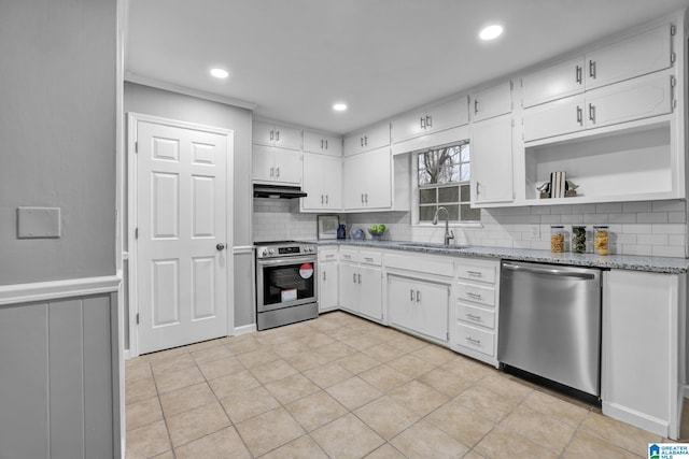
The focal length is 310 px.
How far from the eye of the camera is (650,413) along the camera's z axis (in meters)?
1.80

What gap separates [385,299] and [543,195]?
1.86m

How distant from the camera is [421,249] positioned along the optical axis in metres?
3.10

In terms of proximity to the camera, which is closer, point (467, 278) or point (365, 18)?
point (365, 18)

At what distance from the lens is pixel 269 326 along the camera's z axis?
3557 millimetres

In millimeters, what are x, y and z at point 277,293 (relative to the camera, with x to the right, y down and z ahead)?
(-784, 753, 3639)

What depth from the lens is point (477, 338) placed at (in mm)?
2672

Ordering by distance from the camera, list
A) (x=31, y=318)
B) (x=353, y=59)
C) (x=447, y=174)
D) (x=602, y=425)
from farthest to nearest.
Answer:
(x=447, y=174) → (x=353, y=59) → (x=602, y=425) → (x=31, y=318)

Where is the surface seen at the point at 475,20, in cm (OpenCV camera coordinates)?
(87, -139, 207)

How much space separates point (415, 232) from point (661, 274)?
8.06 ft

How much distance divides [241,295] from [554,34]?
11.7 ft

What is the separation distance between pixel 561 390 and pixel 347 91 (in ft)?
10.3

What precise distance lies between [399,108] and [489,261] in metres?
2.08

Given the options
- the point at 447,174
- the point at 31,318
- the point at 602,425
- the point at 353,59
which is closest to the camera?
the point at 31,318

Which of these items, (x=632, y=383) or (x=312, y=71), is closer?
(x=632, y=383)

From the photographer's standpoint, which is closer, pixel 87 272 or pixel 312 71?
pixel 87 272

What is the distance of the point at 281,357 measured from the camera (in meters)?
2.80

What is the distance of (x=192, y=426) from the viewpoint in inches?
73.2

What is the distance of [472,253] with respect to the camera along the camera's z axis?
2.64m

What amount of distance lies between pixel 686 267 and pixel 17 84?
10.8 ft

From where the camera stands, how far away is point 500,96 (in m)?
2.86

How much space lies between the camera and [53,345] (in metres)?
1.24

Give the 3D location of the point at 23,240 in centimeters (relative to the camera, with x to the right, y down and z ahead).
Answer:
(-124, 4, 120)
